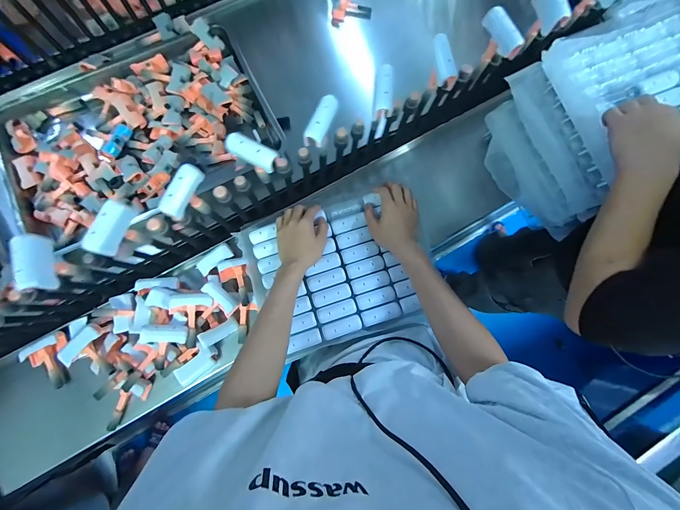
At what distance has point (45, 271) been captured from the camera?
434 mm

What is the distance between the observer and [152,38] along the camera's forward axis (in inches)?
30.09

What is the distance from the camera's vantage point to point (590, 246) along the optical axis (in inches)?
16.44

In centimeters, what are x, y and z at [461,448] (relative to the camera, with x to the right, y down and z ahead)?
(11.5, 18.3, 28.5)

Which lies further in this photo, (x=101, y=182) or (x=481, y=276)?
(x=481, y=276)

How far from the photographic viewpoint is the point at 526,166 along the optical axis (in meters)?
0.629

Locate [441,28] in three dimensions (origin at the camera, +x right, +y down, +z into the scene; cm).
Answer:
(39.1, -87.1, 115.9)

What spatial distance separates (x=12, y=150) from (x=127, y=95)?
11.69 inches

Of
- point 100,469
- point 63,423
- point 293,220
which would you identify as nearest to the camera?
point 293,220

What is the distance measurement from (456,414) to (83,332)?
2.340ft

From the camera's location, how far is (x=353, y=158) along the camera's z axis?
0.659 meters

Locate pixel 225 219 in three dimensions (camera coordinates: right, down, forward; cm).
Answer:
(-24.0, -7.4, 63.0)

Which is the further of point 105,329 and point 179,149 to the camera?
point 179,149

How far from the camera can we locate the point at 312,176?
0.627m

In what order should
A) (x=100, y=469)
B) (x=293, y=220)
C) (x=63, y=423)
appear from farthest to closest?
(x=100, y=469) > (x=63, y=423) > (x=293, y=220)

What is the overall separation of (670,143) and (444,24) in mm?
1047

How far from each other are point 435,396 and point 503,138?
54.9cm

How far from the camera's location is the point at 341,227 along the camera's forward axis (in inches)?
24.19

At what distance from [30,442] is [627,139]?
1.559 metres

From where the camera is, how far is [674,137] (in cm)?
39.7

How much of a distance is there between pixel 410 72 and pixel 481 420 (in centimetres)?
141.4

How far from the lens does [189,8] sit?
79.9cm
